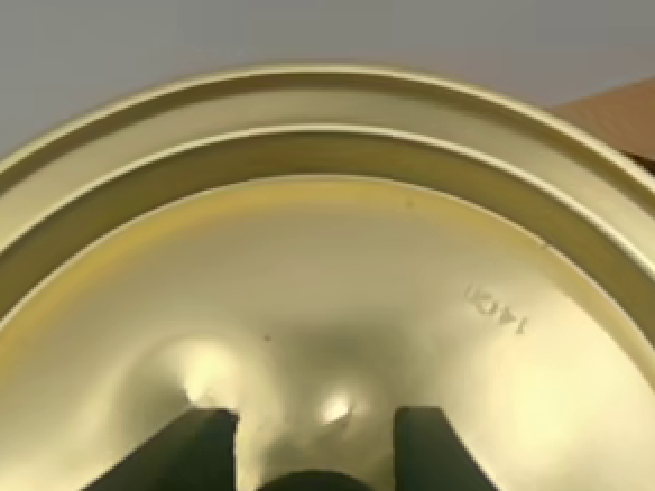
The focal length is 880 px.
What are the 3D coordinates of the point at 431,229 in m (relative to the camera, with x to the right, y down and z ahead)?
(0.019, -0.003, 0.157)

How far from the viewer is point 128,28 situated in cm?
35.5

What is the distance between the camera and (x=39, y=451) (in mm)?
149

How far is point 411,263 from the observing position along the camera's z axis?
0.510ft

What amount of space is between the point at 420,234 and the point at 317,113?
2.8 centimetres

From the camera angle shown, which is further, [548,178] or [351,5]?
[351,5]

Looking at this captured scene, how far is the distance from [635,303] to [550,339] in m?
0.016

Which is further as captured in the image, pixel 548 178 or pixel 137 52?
pixel 137 52

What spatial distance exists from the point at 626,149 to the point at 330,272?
0.365 m

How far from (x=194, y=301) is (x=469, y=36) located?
1.014ft

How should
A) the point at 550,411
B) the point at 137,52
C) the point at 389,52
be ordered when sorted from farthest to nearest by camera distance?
the point at 389,52 → the point at 137,52 → the point at 550,411

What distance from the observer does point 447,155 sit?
0.154 metres

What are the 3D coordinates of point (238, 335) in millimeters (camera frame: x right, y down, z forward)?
(-15, 15, 153)

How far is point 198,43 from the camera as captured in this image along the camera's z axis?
374 millimetres

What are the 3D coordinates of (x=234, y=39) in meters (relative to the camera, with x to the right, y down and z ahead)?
(-0.039, -0.089, 0.378)

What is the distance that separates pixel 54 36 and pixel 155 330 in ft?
0.750

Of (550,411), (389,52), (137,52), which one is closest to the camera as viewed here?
(550,411)

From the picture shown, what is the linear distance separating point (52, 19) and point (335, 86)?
21.9cm

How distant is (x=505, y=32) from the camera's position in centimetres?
43.1

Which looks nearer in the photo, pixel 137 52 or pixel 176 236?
pixel 176 236

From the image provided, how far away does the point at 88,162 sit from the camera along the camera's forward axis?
155mm

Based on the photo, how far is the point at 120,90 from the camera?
38.2 centimetres

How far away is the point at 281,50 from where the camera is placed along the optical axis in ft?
1.290
